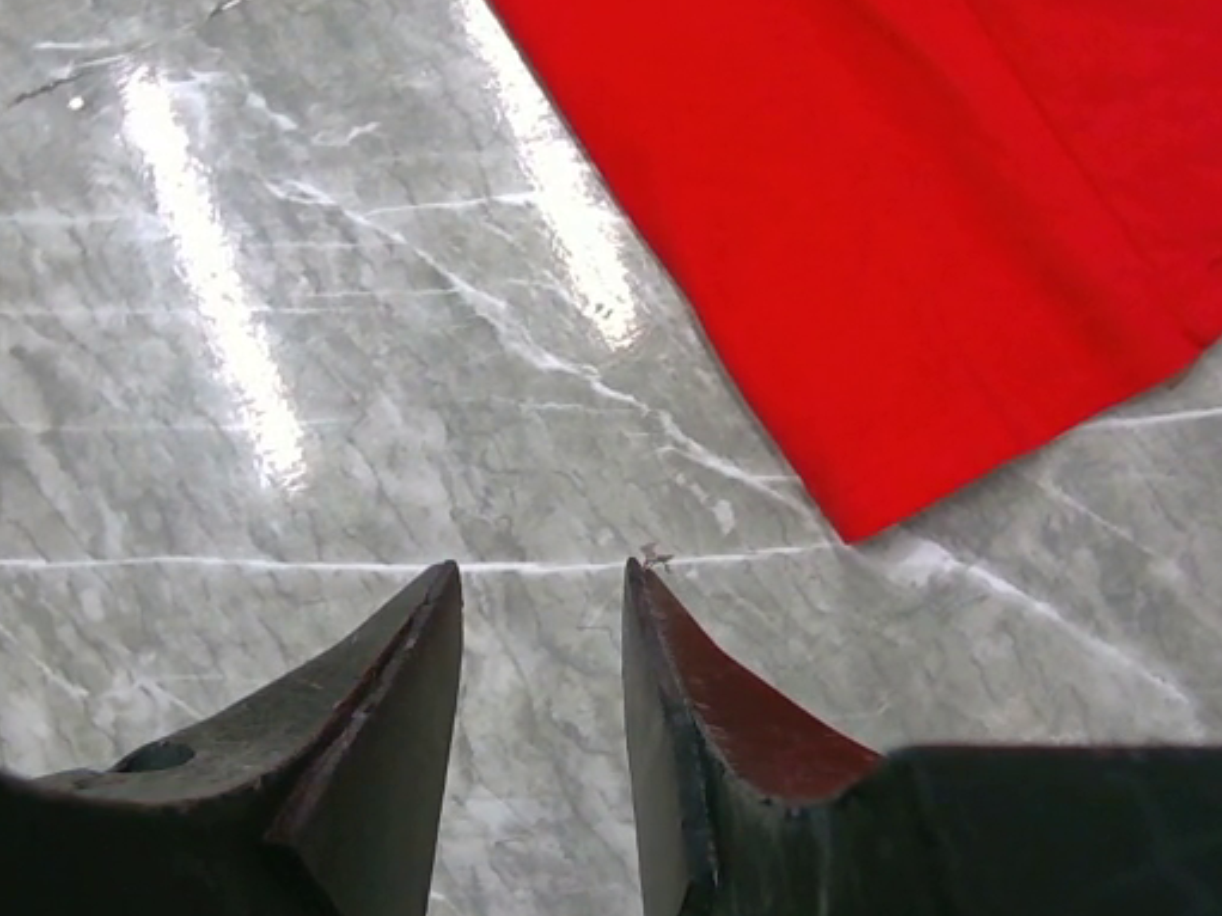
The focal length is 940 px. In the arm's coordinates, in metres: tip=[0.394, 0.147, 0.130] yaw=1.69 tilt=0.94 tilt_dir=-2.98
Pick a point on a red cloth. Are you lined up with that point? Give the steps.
Red cloth: pixel (960, 166)
Going straight down, the gripper lands at: (580, 563)
Error right in the image ≈ 0.105 m
Error up in the image ≈ 0.110 m
Image right, in the arm's axes = (cos(yaw), sin(yaw)) = (cos(1.69), sin(1.69)) = (-0.119, 0.993)
Image up, in the arm's axes = (-sin(yaw), cos(yaw)) = (-0.993, -0.119)
Move = error right · image right + error up · image up = 0.105 · (-0.119, 0.993) + 0.110 · (-0.993, -0.119) = (-0.122, 0.091) m
Target = tip + move = (0.394, 0.147) + (-0.122, 0.091) = (0.272, 0.238) m
Length of the move = √((-0.122)² + 0.091²) = 0.152 m
Lined up (within 0.02 m)? 0.152 ≥ 0.02, so no
